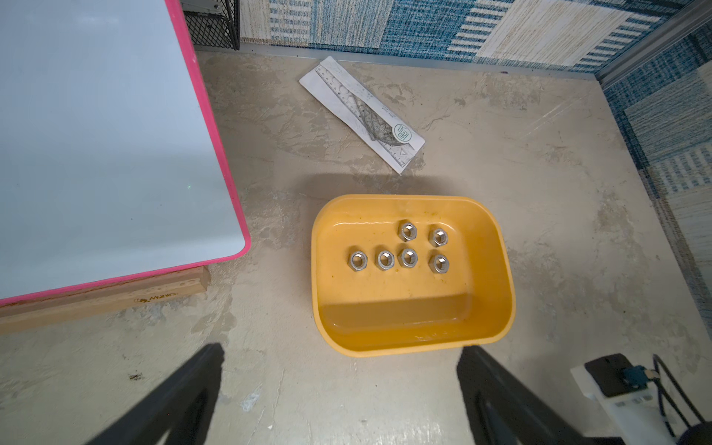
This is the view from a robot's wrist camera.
Of the two, the surface at column 543, row 304 and the surface at column 432, row 85, which is closest to the camera? Answer in JSON.
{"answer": "surface at column 543, row 304"}
Length of the straight line joining the surface at column 376, row 198 and the surface at column 132, row 53, in inches? Answer in JSON.
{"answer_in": 9.2}
Between the surface at column 602, row 20 and the surface at column 299, row 419, which is nearer the lens? Answer in JSON.
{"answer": "surface at column 299, row 419"}
Could you estimate how far the surface at column 87, row 288 is from the camera, in inches? Answer in JSON.
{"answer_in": 9.1}
Compare the depth of the surface at column 376, row 198 and the surface at column 132, row 53. Which is farther? Answer in JSON.
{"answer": "surface at column 376, row 198"}
how far is it the surface at column 602, row 20 to the surface at column 299, row 419
(in inches) Answer in JSON.
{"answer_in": 30.5}
